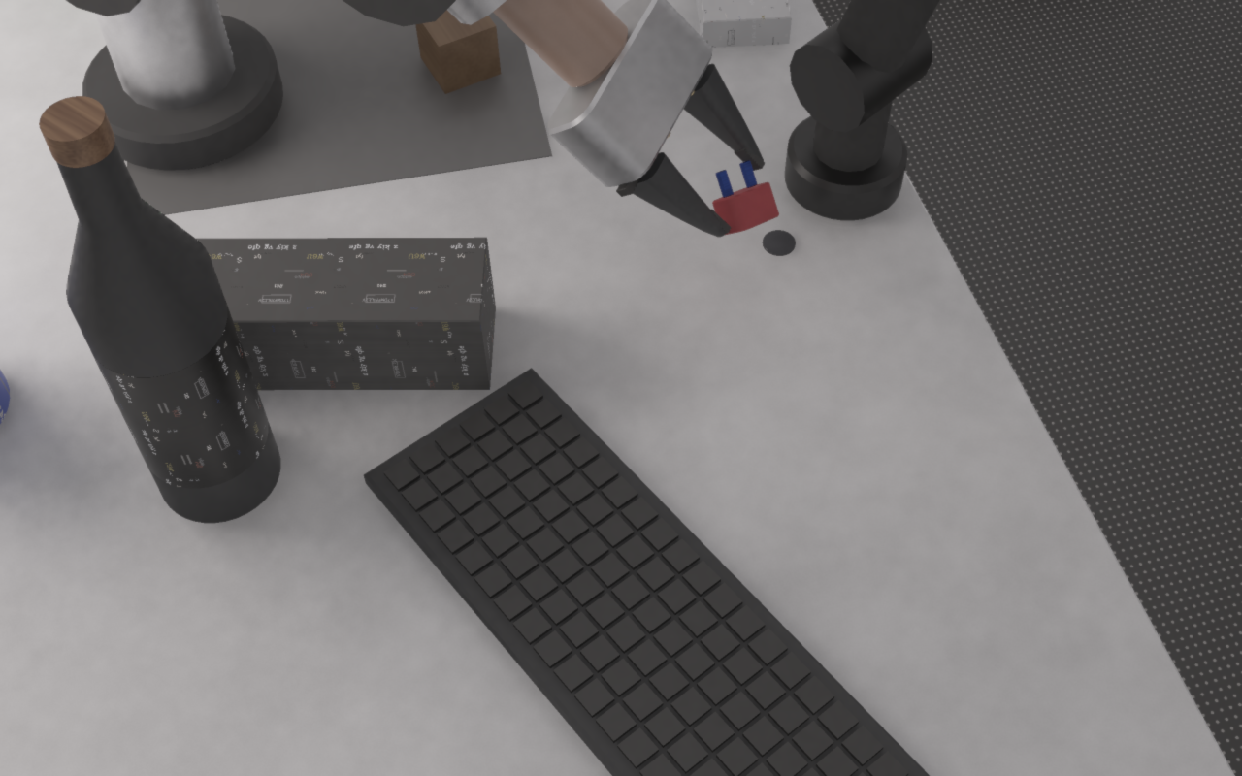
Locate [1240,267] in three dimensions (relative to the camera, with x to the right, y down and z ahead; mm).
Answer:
(912, -178, 2182)

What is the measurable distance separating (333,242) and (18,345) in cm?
23.3

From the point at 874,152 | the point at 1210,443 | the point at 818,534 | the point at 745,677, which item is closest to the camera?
the point at 745,677

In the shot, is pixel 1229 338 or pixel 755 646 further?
pixel 1229 338

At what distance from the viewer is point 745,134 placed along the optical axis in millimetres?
945

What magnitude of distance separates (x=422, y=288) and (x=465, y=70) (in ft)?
0.88

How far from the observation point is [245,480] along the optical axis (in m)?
0.89

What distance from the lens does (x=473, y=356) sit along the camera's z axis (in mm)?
937

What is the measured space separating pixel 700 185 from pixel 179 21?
37.9 cm

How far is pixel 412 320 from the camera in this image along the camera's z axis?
35.77 inches

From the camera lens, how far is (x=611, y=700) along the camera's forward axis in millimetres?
819

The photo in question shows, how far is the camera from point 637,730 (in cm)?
80.8

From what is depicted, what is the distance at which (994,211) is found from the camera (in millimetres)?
2252

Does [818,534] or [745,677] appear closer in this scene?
[745,677]

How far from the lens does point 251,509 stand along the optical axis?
0.91 meters

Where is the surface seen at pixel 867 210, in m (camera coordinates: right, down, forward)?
(0.173, -0.124, 1.040)

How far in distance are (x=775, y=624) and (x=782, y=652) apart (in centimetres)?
1.9
